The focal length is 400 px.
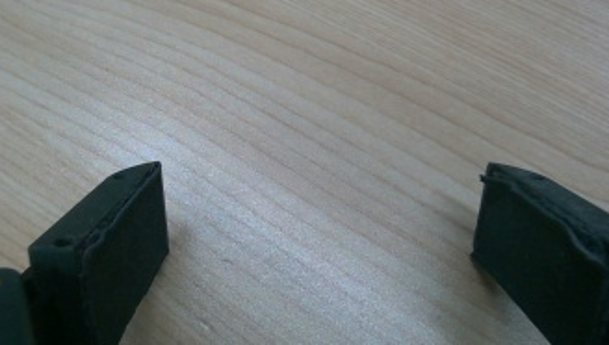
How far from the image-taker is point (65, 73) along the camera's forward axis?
126mm

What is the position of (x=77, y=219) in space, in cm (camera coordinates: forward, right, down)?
(6.5, -3.8, 0.8)

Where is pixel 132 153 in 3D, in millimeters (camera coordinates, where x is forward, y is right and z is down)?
(114, -50, -6)

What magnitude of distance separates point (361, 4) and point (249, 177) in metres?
0.078

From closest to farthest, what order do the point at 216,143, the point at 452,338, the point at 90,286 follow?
the point at 90,286
the point at 452,338
the point at 216,143

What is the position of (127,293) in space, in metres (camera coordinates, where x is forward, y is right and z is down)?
(0.072, -0.032, 0.022)

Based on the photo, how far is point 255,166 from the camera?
114mm

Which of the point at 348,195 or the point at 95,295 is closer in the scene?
the point at 95,295

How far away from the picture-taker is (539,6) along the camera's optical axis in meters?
0.147

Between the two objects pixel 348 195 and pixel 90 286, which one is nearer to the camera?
pixel 90 286

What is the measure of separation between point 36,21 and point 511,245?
0.161 meters

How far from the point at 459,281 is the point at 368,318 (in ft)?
0.081

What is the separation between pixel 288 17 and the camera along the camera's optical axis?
0.460 feet

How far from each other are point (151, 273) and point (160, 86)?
0.064 m

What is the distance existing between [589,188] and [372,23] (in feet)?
0.273

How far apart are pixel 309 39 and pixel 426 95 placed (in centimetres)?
4.3

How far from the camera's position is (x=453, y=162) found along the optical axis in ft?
0.382

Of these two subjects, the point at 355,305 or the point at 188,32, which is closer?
the point at 355,305

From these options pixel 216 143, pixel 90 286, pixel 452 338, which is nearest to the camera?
pixel 90 286

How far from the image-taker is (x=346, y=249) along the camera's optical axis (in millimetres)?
104

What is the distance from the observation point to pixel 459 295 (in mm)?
100

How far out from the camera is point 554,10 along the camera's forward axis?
146 mm

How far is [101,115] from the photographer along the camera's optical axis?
0.390 ft
